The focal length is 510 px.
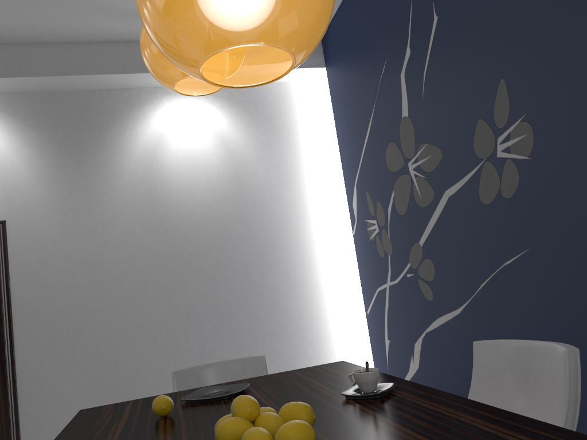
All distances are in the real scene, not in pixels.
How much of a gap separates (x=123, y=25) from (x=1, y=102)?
4.30 ft

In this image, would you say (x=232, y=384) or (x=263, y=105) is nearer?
(x=232, y=384)

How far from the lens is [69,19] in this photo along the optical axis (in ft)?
13.3

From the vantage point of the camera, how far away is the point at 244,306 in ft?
15.3

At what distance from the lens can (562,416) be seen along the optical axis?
1.69m

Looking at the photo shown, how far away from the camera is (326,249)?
4934 millimetres

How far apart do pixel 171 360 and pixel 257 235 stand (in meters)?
1.35

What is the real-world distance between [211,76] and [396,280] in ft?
10.3

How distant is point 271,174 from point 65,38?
213 cm

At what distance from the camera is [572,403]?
66.9 inches

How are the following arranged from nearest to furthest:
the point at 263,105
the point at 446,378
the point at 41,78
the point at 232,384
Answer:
the point at 232,384 → the point at 446,378 → the point at 41,78 → the point at 263,105

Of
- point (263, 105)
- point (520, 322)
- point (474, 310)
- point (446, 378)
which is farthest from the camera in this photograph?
point (263, 105)

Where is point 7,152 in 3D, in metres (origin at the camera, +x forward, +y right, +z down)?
(4.41, -2.48, -0.59)

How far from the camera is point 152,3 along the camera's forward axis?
81cm

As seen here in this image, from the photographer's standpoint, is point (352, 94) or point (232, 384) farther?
point (352, 94)

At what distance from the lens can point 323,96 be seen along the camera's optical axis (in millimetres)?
5199

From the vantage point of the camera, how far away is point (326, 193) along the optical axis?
503 centimetres

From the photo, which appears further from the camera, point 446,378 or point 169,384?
point 169,384

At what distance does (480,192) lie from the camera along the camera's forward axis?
9.10 ft

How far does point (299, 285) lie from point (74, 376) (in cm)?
208

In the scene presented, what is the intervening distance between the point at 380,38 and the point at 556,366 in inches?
106

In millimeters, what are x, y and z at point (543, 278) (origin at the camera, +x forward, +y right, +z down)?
(2382, 1170, 275)

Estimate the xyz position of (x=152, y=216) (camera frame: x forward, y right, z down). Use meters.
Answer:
(4.60, -1.27, -0.03)
